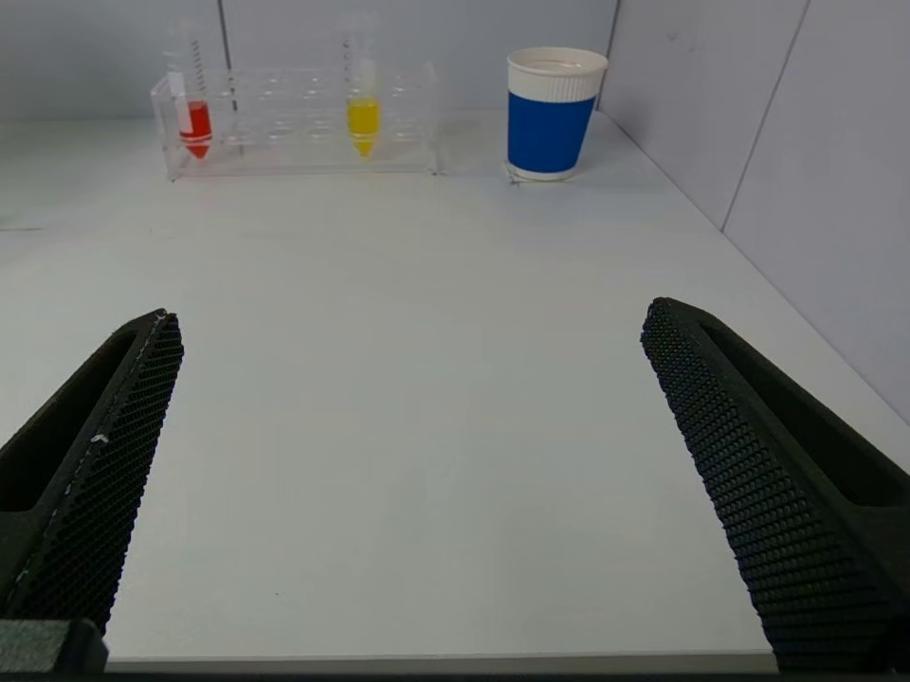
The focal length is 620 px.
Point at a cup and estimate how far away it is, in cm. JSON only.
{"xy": [555, 74], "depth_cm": 45.9}
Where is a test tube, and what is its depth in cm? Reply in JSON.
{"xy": [185, 62], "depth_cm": 49.3}
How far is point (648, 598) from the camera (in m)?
0.23
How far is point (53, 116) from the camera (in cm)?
68.6
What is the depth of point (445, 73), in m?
0.66
